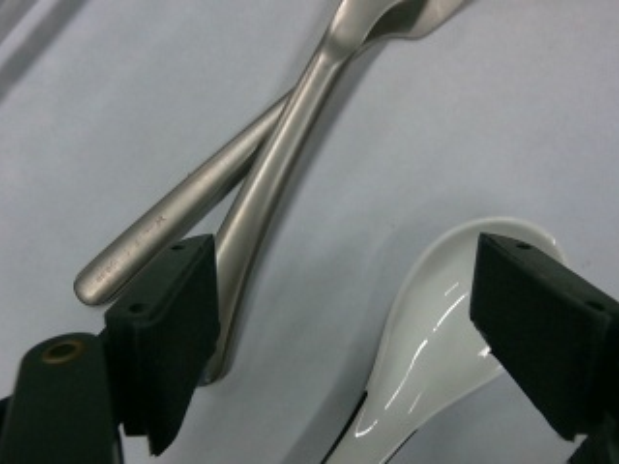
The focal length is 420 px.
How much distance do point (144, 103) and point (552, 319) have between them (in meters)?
0.131

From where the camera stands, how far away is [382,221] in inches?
5.36

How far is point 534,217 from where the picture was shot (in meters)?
0.136

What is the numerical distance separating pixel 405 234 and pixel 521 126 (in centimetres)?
5.2

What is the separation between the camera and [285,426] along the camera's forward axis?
134 millimetres

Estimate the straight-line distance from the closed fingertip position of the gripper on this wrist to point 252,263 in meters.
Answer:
0.035

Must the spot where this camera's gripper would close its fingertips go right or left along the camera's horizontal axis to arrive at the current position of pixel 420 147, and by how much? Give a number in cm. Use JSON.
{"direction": "right", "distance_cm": 2.6}

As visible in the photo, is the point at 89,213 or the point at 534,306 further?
the point at 89,213

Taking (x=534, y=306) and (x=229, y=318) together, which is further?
(x=229, y=318)

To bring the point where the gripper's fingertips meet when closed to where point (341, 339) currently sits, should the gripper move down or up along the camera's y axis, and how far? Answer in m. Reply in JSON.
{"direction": "down", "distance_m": 0.027}

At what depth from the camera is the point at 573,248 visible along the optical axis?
0.135 metres

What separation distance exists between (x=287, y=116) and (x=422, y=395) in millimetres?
98

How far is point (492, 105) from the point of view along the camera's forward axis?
0.137 m

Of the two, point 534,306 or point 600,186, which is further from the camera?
point 600,186

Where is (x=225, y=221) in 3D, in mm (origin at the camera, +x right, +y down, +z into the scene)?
(-26, -3, 133)

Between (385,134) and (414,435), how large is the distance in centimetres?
9.8

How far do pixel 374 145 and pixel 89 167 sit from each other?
0.308 feet

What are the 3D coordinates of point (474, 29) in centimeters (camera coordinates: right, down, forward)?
(5.5, -6.7, 13.8)

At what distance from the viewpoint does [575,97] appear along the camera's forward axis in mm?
137

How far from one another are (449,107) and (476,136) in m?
0.013

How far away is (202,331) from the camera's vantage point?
0.084 meters

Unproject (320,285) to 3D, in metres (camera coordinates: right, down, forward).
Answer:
(0.003, 0.017, 0.136)

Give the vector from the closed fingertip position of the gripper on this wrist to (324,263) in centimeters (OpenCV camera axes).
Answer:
(-0.6, 0.3, 2.3)

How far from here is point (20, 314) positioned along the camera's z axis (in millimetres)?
136

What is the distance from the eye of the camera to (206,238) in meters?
0.091
